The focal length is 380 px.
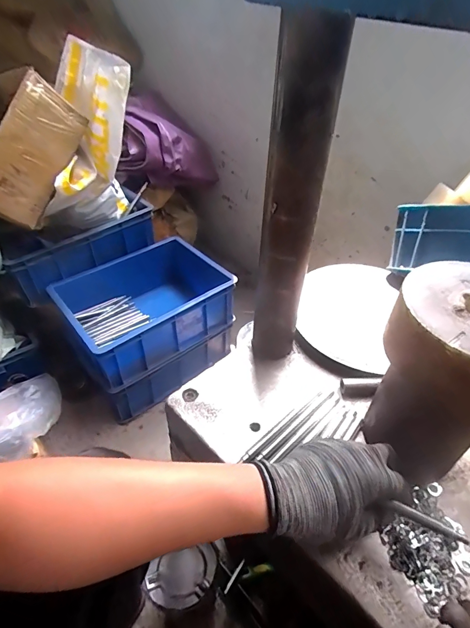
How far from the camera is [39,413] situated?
33.14 inches

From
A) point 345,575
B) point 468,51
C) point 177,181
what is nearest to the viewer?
point 345,575

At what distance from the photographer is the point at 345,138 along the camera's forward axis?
3.128ft

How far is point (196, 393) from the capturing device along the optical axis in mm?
537

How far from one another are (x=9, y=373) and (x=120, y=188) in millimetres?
580

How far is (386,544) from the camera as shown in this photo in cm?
40.1

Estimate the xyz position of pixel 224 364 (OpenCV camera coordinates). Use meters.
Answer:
(-0.016, 0.075, 0.569)

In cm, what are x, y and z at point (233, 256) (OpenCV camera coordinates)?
(-0.5, -22.5, 148.3)

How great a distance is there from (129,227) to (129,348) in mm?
356

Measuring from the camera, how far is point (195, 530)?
1.126ft

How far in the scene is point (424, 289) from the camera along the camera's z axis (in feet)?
1.22

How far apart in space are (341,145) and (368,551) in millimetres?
903

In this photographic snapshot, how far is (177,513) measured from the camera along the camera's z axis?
0.34m

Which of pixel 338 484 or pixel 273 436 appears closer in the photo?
pixel 338 484

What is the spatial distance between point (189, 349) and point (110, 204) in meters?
0.44

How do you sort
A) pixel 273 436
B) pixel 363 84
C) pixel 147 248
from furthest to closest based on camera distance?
pixel 147 248 > pixel 363 84 > pixel 273 436

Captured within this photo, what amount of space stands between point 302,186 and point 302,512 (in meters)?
0.32

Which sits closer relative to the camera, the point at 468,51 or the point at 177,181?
the point at 468,51

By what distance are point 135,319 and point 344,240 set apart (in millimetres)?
627

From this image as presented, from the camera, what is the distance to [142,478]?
350 millimetres

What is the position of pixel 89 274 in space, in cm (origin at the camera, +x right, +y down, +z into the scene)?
(-39.1, -10.6, 101.7)

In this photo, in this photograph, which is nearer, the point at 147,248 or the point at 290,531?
the point at 290,531

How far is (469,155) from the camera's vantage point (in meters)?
0.79
